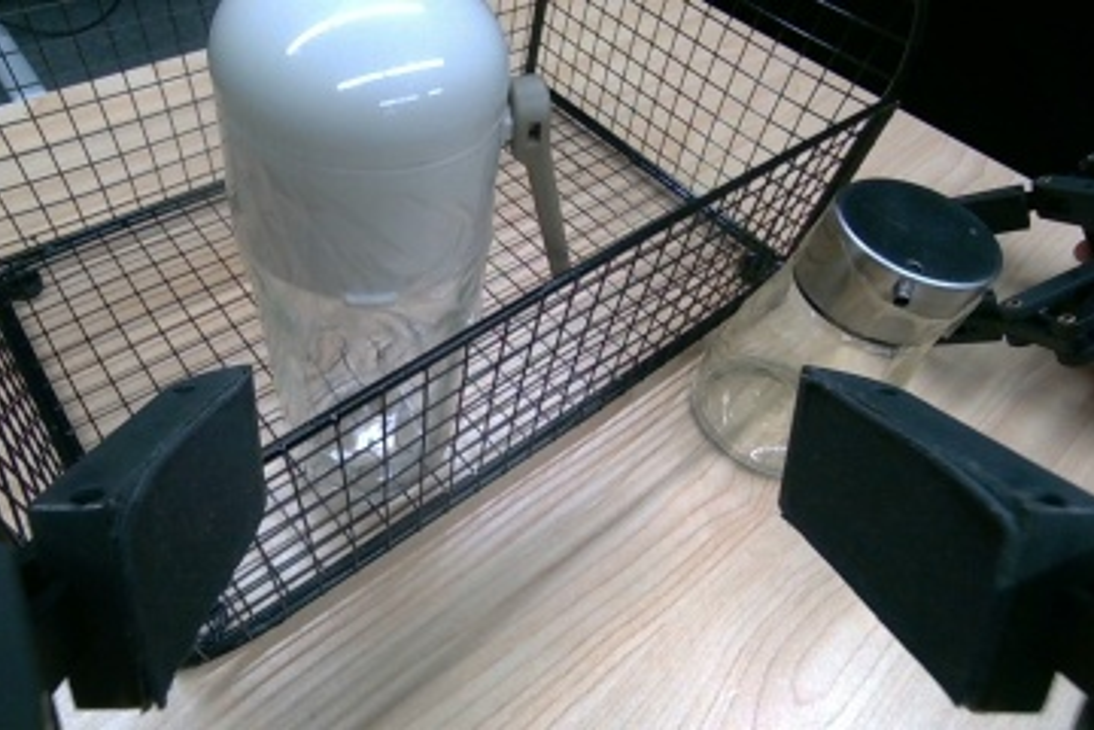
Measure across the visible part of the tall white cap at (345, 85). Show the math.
Real span: about 5.3 cm
Edge pixels: (214, 85), (502, 85)
Span in the image = 502 - 214 = 288 px
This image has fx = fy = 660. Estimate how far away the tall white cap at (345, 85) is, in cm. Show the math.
Depth = focal length * real span / span in the image = 660 * 5.3 / 288 = 12.1 cm
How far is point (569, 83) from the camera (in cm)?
42.9
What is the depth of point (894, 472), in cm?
6.9
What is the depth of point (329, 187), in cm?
12.1
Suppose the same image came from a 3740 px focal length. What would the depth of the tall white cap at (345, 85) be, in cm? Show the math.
Depth = focal length * real span / span in the image = 3740 * 5.3 / 288 = 68.8 cm
